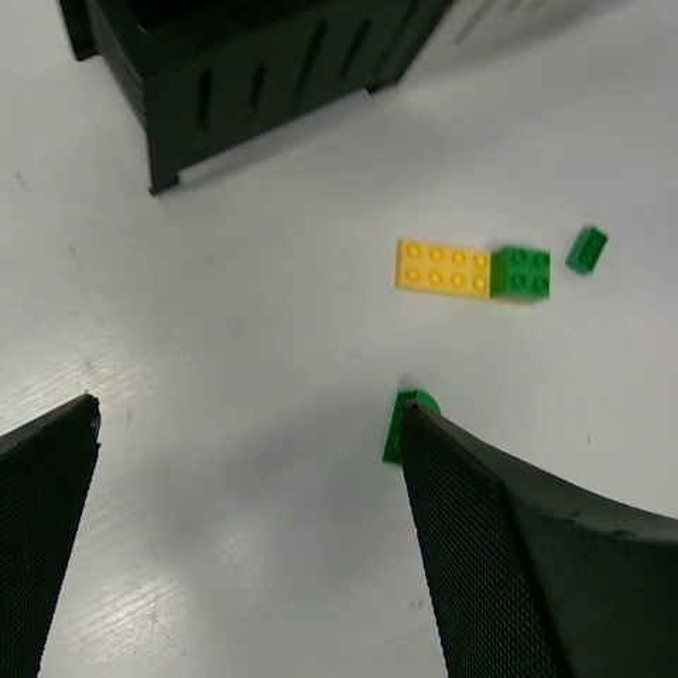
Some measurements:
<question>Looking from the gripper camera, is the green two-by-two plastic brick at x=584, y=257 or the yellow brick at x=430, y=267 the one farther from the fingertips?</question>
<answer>the green two-by-two plastic brick</answer>
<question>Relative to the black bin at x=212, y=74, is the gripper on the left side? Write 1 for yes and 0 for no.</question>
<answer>0</answer>
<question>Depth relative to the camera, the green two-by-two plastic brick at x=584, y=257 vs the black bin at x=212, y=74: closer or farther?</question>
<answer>farther</answer>
